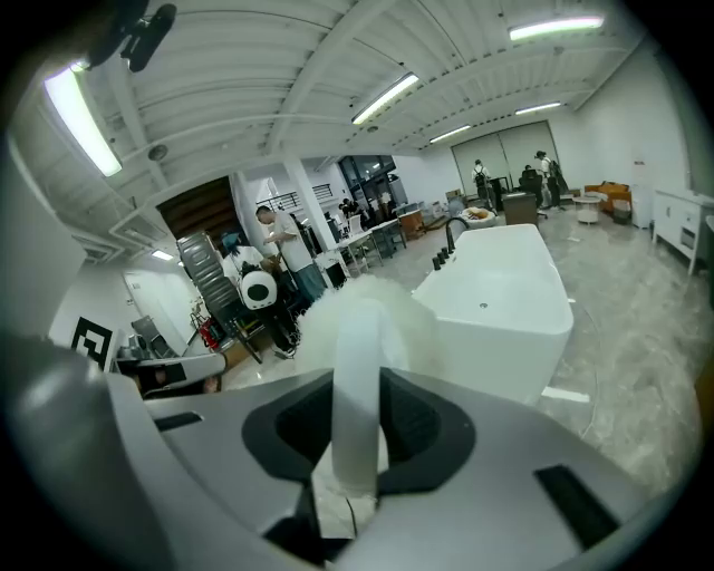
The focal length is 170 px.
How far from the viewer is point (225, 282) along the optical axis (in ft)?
7.037

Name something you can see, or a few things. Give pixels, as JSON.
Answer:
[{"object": "flat white handle", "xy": [359, 368]}]

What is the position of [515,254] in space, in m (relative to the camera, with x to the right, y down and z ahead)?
(1.490, -0.319, 1.264)

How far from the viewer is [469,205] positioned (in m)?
4.608

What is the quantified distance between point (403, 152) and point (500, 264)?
5.098 meters

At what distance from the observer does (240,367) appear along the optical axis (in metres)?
1.992

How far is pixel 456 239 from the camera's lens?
3.282 m

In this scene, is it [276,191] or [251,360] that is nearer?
[251,360]

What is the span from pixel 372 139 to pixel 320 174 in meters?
5.187

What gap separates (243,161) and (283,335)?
2615mm

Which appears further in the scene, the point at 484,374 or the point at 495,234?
the point at 495,234

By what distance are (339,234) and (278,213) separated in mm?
1631

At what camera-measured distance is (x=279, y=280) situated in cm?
210.9

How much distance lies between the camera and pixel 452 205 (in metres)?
4.858

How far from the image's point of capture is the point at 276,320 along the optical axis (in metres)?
1.780

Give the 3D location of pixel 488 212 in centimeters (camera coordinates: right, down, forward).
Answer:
(304.3, -180.4, 326.5)

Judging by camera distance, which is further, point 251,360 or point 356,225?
point 356,225

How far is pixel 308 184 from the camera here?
8.701 feet
